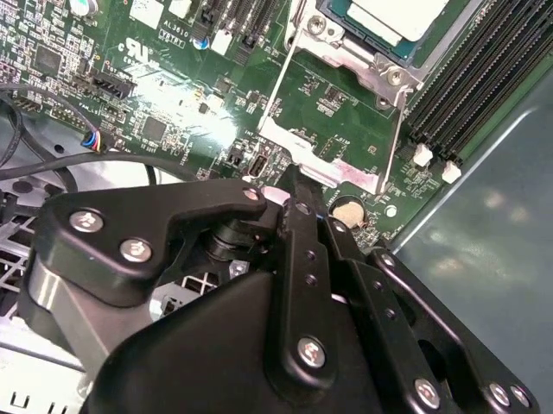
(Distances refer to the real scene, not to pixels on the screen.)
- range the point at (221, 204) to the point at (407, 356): 6.3 centimeters.
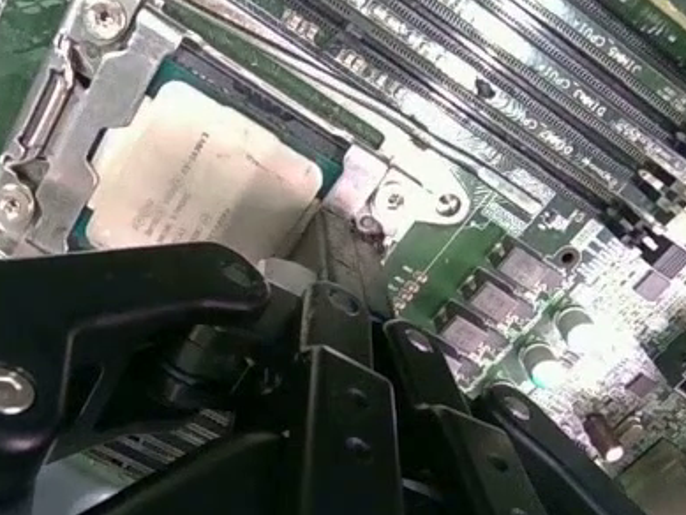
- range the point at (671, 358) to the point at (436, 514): 11.2 centimeters.
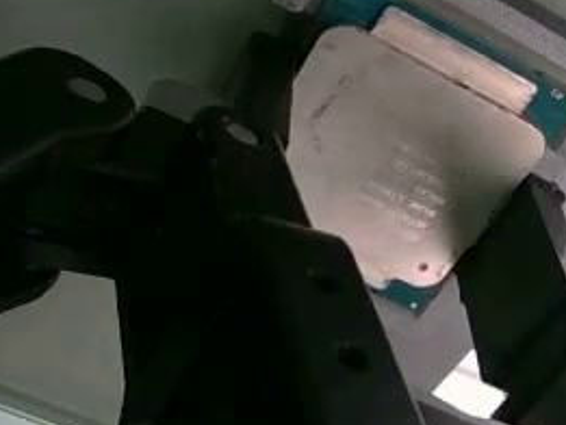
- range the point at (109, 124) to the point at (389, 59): 4.8 centimeters.
